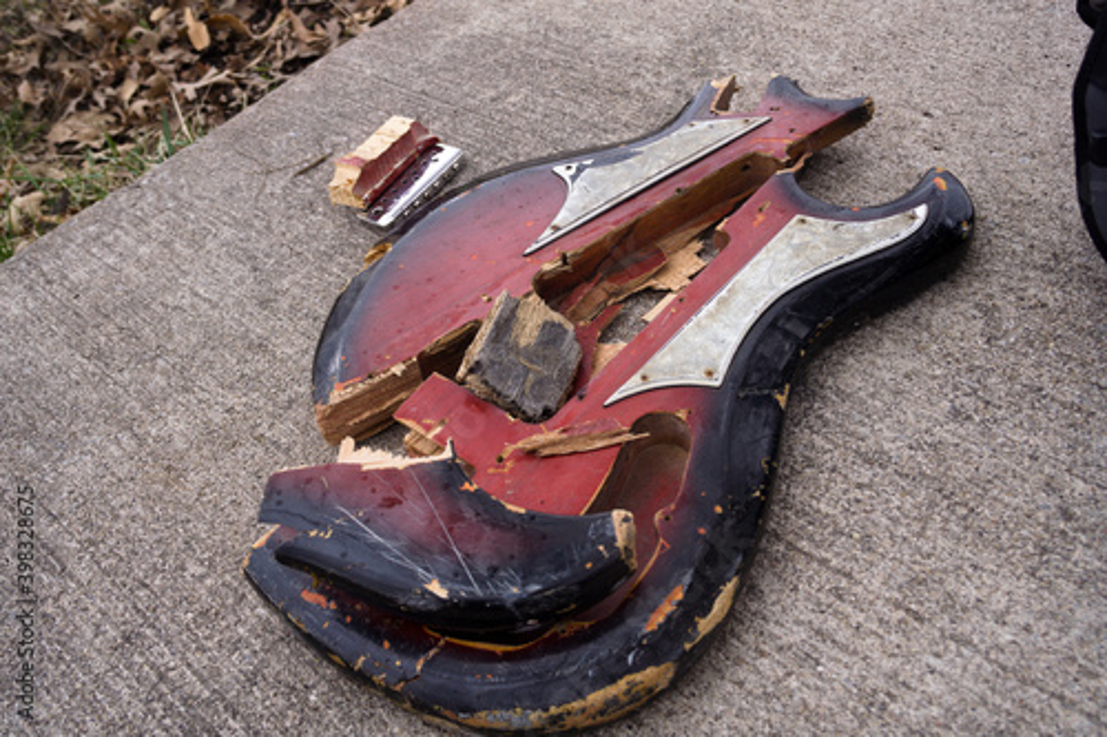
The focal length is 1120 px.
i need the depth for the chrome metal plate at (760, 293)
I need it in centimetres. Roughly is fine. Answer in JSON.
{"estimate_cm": 60}
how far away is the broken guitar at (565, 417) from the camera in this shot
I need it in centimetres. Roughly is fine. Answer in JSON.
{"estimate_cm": 57}
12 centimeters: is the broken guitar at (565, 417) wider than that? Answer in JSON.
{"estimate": true}
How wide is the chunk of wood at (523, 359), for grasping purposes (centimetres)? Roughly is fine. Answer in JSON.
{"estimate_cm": 6}
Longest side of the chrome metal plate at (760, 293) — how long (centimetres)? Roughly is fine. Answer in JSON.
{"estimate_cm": 20}
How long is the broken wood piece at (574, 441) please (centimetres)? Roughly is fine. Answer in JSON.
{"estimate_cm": 7}
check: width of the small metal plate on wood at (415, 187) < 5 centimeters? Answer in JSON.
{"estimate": true}
